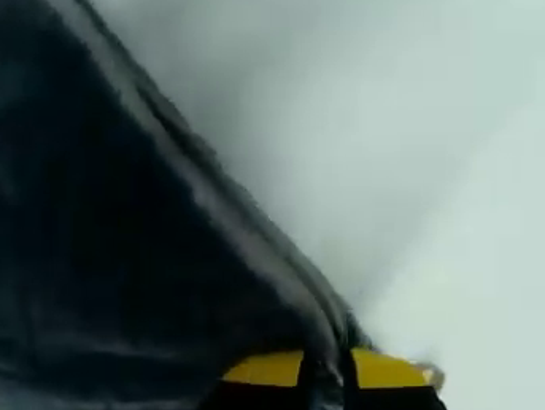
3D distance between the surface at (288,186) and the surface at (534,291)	16 centimetres
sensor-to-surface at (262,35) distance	12 centimetres
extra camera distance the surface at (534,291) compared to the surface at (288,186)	2 centimetres
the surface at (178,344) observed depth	11 centimetres
